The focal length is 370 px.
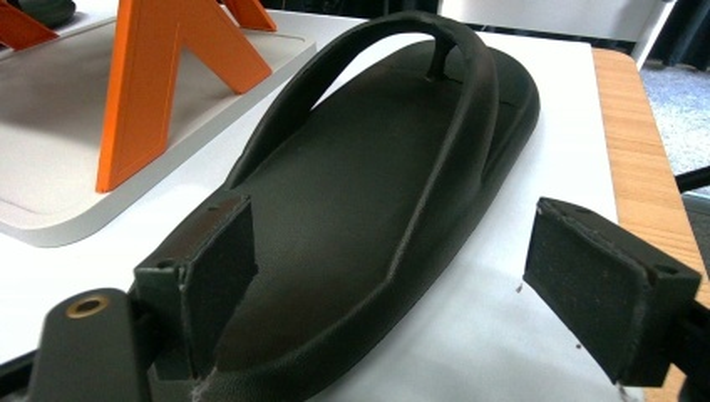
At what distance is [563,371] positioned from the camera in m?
0.123

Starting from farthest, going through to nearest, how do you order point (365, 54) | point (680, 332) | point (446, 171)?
point (365, 54) → point (446, 171) → point (680, 332)

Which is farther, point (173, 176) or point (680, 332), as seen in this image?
point (173, 176)

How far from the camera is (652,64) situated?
5.513 ft

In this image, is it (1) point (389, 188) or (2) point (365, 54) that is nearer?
(1) point (389, 188)

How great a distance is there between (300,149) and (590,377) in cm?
15.1

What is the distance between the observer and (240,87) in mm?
243

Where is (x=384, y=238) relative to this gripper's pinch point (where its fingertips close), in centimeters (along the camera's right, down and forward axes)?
(0.3, 0.8, 3.1)

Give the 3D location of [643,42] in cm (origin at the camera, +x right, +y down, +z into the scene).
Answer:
(104.8, -57.2, 130.8)

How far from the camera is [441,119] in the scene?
205 millimetres

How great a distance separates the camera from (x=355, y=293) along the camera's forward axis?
12.3cm

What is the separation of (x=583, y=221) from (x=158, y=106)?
0.632 feet

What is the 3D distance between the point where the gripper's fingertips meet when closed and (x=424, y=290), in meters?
0.038

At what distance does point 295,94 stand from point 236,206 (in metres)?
0.112

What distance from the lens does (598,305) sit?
0.077 m

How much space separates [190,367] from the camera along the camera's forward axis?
68 millimetres

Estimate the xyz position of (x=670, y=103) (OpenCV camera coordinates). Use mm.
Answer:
(1288, -398, 1472)

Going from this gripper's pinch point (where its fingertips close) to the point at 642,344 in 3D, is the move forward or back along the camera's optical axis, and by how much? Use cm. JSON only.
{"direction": "back", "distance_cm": 4.4}

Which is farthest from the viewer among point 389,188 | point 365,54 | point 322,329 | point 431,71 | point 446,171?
point 365,54

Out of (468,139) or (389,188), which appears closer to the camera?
(468,139)

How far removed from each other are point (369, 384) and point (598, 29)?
1.708 m

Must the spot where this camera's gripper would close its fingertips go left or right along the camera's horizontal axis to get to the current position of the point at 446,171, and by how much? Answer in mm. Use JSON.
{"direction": "right", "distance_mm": 26}

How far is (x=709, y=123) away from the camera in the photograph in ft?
4.476

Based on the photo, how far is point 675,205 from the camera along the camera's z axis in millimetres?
204

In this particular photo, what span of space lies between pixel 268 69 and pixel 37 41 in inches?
9.21

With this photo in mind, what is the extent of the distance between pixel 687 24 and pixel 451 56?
6.104 ft

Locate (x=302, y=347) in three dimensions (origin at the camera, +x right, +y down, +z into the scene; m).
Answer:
(-0.016, 0.044, 0.109)
